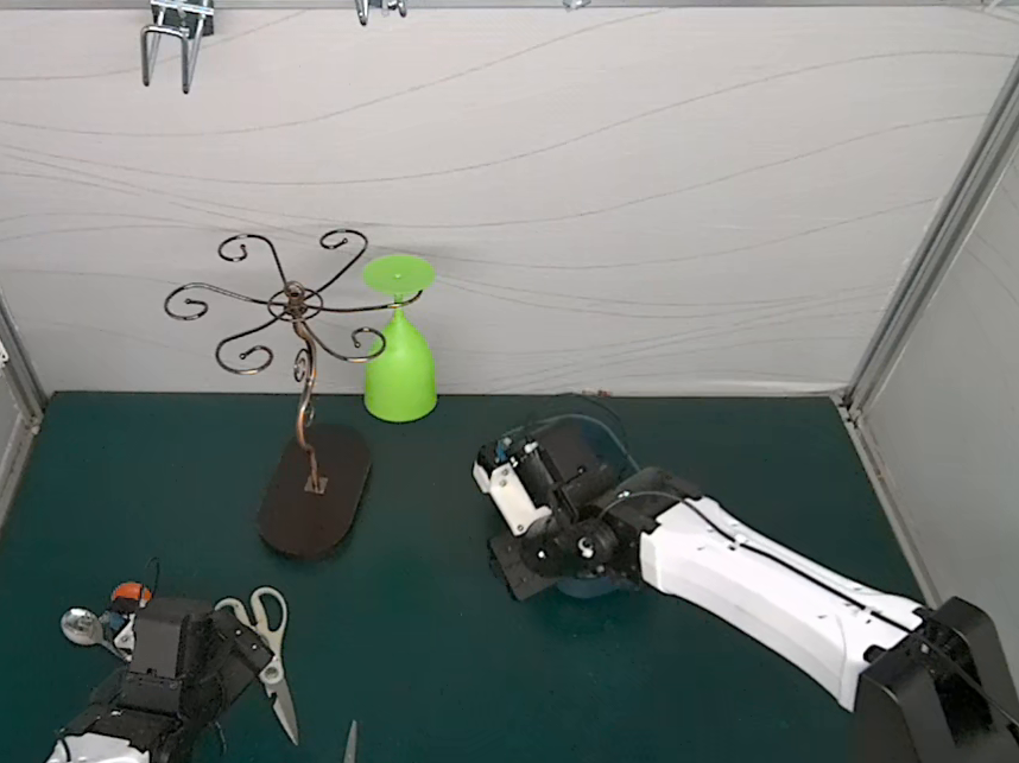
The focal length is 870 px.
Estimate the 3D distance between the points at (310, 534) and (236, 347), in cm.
34.1
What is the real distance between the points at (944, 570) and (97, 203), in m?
1.133
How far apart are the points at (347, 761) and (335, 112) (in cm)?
69.7
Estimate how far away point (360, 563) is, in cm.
111.0
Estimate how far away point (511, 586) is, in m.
0.800
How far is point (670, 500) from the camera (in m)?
0.639
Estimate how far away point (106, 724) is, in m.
0.641
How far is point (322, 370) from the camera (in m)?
0.983
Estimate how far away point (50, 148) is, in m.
0.971
